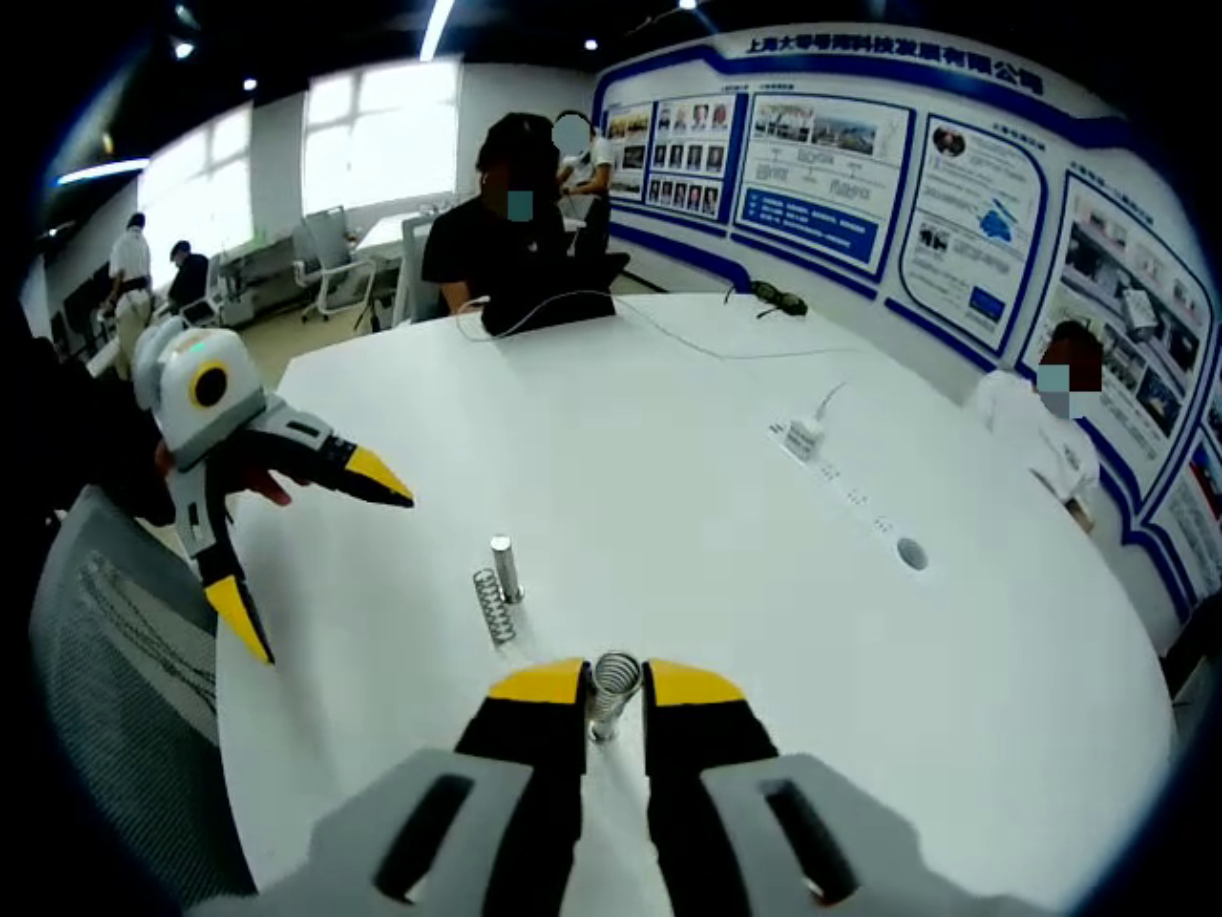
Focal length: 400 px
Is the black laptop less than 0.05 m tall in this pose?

no

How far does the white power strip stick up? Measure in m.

0.025

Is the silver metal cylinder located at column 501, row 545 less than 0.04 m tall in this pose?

no

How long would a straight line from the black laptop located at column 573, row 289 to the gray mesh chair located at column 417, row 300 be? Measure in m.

0.720

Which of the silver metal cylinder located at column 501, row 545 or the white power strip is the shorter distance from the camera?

silver metal cylinder

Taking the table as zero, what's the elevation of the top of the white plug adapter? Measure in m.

0.039

